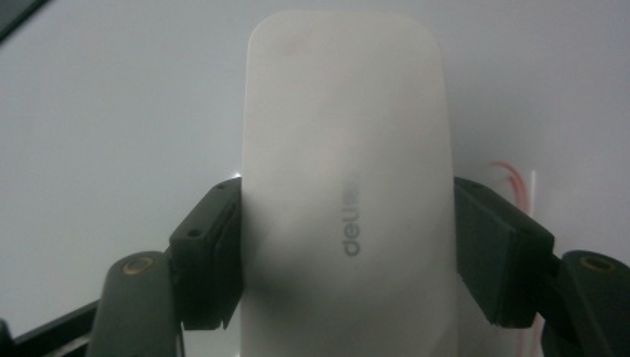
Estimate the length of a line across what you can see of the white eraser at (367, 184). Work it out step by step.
Actual size ≈ 6.0 cm
Edges: (242, 184), (452, 184)
Size in pixels = 452 - 242 = 210 px
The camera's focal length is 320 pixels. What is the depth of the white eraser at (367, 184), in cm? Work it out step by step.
Depth = focal length * actual size / size in pixels = 320 * 6.0 / 210 = 9.1 cm
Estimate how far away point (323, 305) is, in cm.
8.6
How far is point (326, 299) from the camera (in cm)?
8.6
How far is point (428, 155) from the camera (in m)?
0.09
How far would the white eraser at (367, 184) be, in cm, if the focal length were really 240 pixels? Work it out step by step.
Depth = focal length * actual size / size in pixels = 240 * 6.0 / 210 = 6.9 cm
